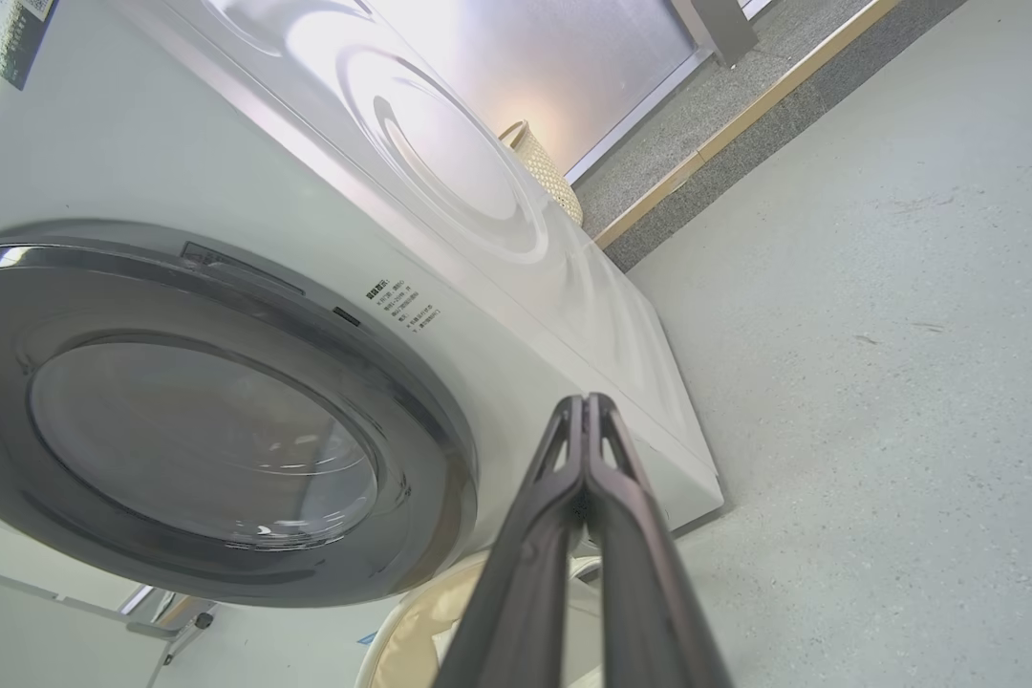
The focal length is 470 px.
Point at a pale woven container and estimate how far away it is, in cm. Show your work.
Location: (531, 146)
Edge pixels: (510, 126), (581, 208)
Size in pixels = √((581 - 510)² + (208 - 126)²) = 108 px
Actual size ≈ 24.2 cm
Distance = focal length · actual size / size in pixels = 470 · 24.2 / 108 = 105.3 cm
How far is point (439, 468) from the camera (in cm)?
42.4
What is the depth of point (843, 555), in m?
0.488
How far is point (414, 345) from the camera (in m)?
0.391
